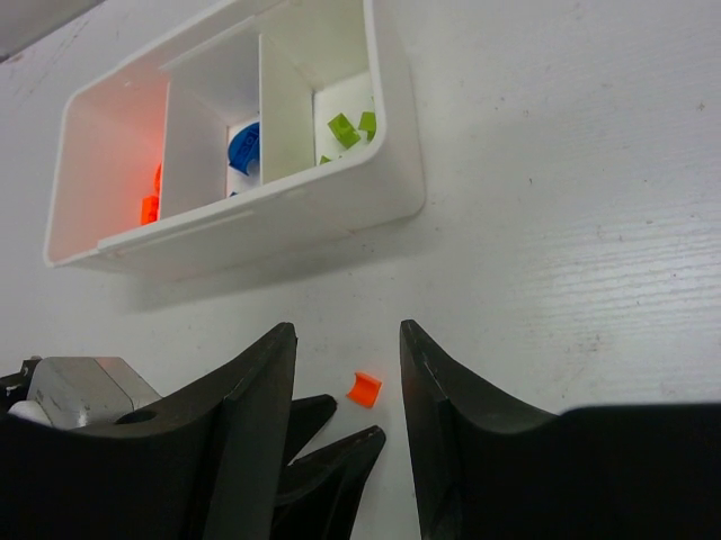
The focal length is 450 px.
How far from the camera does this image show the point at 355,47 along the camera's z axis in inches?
11.90

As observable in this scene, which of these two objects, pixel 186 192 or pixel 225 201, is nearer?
pixel 225 201

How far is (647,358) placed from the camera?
210 millimetres

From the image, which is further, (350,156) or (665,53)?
(665,53)

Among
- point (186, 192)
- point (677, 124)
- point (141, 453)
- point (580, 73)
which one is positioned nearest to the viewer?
point (141, 453)

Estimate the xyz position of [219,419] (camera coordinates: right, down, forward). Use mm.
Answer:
(-23, 24, 72)

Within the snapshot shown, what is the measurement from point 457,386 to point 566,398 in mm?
163

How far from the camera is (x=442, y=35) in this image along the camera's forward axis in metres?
0.305

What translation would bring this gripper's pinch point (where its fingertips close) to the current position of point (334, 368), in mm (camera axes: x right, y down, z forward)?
(-13, 42, 138)

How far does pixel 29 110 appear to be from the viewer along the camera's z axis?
57.9cm

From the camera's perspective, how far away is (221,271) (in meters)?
0.353

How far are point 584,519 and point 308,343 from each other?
275 mm

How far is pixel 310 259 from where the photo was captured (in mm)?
314

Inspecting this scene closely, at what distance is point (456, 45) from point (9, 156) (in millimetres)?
598

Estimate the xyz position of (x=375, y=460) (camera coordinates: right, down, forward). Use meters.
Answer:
(0.007, 0.105, 0.248)

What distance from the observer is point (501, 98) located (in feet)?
0.900

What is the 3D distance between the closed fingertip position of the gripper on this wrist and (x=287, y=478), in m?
0.083

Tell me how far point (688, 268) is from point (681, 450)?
22.4cm

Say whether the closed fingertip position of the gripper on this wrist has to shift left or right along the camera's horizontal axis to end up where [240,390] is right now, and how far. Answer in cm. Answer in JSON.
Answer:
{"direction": "left", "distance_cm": 1.9}

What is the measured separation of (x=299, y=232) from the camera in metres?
0.281

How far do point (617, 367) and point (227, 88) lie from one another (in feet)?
1.039

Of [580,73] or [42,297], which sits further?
[42,297]

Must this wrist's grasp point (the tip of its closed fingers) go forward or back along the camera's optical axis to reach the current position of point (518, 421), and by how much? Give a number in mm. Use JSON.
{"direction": "back", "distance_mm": 82}

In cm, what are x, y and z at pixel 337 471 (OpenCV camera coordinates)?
(-1.2, 9.6, 21.5)

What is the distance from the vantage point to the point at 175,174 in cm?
31.3

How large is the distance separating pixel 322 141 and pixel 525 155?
144 millimetres

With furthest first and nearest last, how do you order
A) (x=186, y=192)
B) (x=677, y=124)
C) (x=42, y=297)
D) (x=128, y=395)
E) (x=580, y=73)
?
(x=42, y=297), (x=186, y=192), (x=580, y=73), (x=677, y=124), (x=128, y=395)
